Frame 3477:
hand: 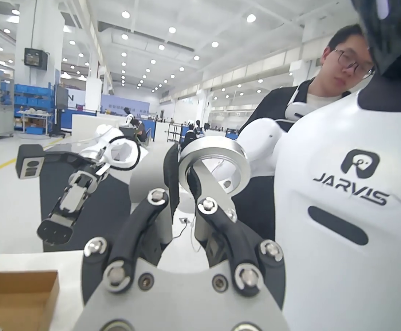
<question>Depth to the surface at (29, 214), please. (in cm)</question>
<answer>The camera is 168cm from the surface at (29, 214).</answer>
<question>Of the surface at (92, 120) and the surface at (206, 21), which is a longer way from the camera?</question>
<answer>Probably the surface at (206, 21).</answer>
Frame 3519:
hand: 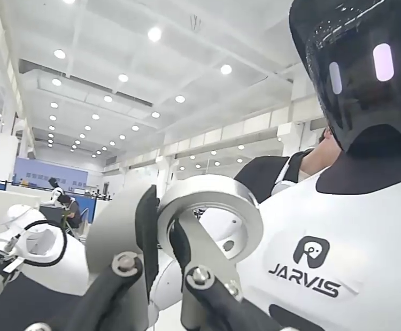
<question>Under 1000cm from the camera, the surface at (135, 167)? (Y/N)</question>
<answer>Y</answer>
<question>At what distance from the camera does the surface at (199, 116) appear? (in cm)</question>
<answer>About 785cm from the camera.</answer>
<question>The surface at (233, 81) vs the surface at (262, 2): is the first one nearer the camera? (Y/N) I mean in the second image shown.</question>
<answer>N</answer>
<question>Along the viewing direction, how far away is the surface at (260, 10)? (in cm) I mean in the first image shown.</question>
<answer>The camera is 440cm from the surface at (260, 10).</answer>
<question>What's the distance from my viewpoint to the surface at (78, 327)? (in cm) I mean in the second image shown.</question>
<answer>I'd say 6cm.</answer>
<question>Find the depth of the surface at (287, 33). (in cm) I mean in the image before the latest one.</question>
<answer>About 508cm.</answer>
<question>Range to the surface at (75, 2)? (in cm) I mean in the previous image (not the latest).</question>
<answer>Looks like 386cm.</answer>
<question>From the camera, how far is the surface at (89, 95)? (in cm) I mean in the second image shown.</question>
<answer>745cm, roughly.</answer>
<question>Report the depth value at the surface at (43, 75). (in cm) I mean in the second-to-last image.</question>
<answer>Close to 419cm.</answer>
